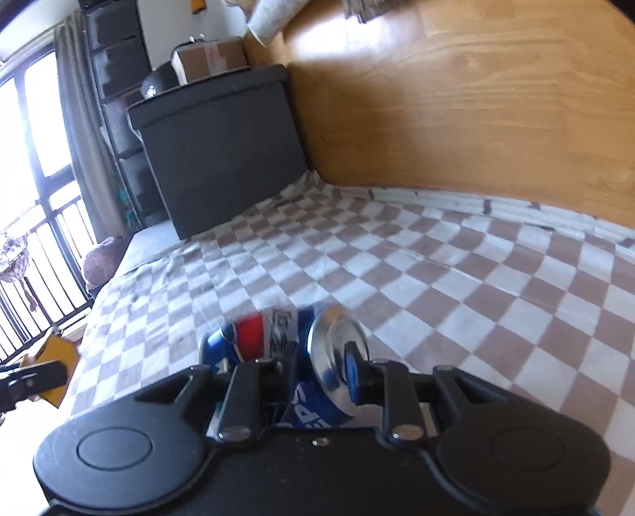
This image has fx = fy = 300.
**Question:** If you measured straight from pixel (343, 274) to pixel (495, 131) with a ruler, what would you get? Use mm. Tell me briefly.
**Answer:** approx 258 millimetres

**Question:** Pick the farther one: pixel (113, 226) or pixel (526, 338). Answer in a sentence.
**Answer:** Pixel (113, 226) is further away.

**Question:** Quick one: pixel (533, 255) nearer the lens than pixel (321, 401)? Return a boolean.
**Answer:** false

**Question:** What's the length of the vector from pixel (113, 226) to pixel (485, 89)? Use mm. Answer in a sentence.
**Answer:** The distance is about 1961 millimetres.

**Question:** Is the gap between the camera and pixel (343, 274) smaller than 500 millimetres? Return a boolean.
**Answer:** true

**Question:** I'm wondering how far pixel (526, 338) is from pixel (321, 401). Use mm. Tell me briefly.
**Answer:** About 167 millimetres apart.

